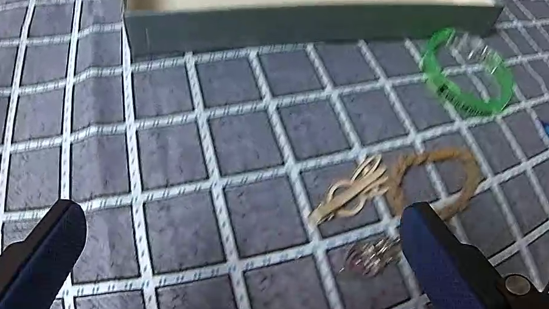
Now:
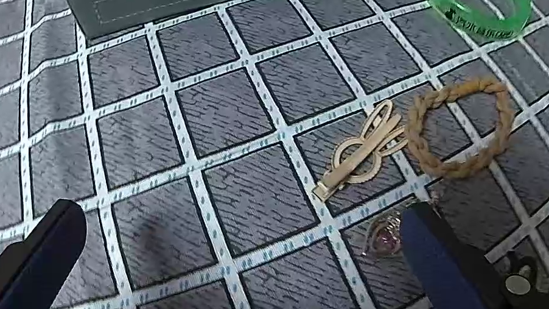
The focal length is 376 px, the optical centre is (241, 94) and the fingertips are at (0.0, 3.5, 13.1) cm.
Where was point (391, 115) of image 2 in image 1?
[378, 166]
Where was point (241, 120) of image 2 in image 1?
[258, 151]
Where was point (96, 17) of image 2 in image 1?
[146, 41]
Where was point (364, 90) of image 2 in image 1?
[360, 143]
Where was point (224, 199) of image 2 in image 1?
[237, 212]
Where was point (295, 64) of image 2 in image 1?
[307, 112]
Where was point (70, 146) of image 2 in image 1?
[111, 148]
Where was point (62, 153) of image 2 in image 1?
[102, 153]
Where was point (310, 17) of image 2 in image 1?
[325, 74]
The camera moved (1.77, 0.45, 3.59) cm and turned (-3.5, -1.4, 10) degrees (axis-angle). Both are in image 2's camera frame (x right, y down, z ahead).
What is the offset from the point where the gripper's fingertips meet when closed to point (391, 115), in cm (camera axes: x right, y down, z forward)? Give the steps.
Same point in image 1: (378, 166)
Lens distortion: small
Corrected for the turn = (378, 166) rotated by (3.5, 1.4, -10) degrees = (396, 118)
Parallax in x = 396 - 391 = 5 px, too small to triangulate
Depth by eye ≈ 15.3 cm
Right of the camera ≈ 6.5 cm
Down from the camera ≈ 0.9 cm
From the fingertips = (right, down, depth) - fingertips = (6.5, 0.9, 15.3) - (0.0, 3.5, 13.1) = (6.5, -2.6, 2.2) cm
Between the fingers? no
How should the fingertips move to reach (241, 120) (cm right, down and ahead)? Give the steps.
Same point in image 1: (258, 151)
Lens distortion: small
Corrected for the turn = (258, 151) rotated by (3.5, 1.4, -10) degrees = (275, 123)
Parallax in x = 275 - 241 = 34 px
Pixels from centre = 275 - 241 = 34 px
Depth = (focal length · move right - pixels from centre · move ahead) / parallax = (376 · 1.77 - 34 · 3.59) / 34 = (665.52 - 122.06) / 34 = 543.46 / 34 = 16.0 cm
Right of the camera = (x - centre x) · depth / focal length = (241 - 241) · 16.0 / 376 = 0.0 cm
Down from the camera = (y - centre y) · depth / focal length = (120 - 94) · 16.0 / 376 = 1.1 cm
From the fingertips = (right, down, depth) - fingertips = (0.0, 1.1, 16.0) - (0.0, 3.5, 13.1) = (0.0, -2.4, 2.9) cm
Between the fingers? no
